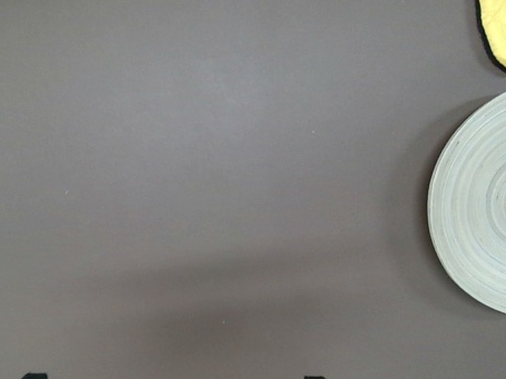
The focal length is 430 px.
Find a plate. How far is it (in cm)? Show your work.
Location: (494, 180)
Edges: (492, 99), (492, 307)
Span in the image = 307 - 99 = 208 px
True span ≈ 26.4 cm
Depth = focal length * true span / span in the image = 430 * 26.4 / 208 = 54.6 cm
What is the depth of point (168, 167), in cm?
56.6
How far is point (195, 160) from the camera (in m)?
0.563
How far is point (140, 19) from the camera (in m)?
0.544
